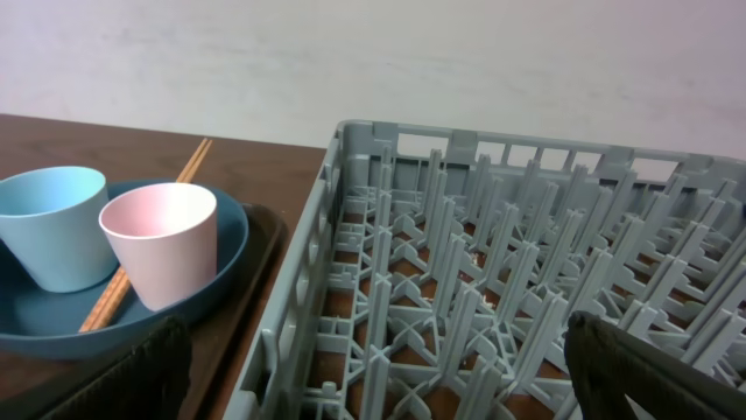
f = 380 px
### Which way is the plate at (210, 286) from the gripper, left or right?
Left

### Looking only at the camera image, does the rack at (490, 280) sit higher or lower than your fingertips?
Higher

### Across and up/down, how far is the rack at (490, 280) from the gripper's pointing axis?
Right 111 millimetres; down 136 millimetres

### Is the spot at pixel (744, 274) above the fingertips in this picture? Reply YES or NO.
YES

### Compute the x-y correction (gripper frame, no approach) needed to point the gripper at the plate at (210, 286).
Left 118 millimetres; down 96 millimetres

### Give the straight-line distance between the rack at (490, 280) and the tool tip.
282 millimetres

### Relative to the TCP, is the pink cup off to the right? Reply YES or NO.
NO

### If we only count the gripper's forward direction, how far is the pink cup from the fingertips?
140 millimetres

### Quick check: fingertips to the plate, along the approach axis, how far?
155 millimetres

